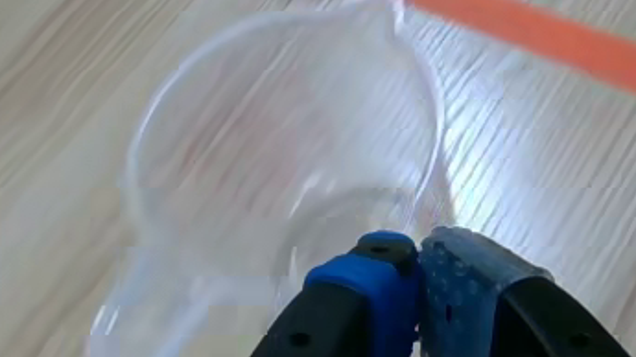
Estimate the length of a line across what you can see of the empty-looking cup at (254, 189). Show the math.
True size ≈ 17.8 cm
Opposite edges: (93, 332), (414, 49)
Size in pixels = √((414 - 93)² + (332 - 49)²) = 428 px
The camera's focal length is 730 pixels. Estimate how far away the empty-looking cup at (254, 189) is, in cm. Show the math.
Distance = focal length · true size / size in pixels = 730 · 17.8 / 428 = 30.4 cm
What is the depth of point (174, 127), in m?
0.329
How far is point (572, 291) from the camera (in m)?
0.250
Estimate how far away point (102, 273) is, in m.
0.304
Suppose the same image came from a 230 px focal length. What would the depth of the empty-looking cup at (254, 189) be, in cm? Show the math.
Distance = focal length · true size / size in pixels = 230 · 17.8 / 428 = 9.6 cm
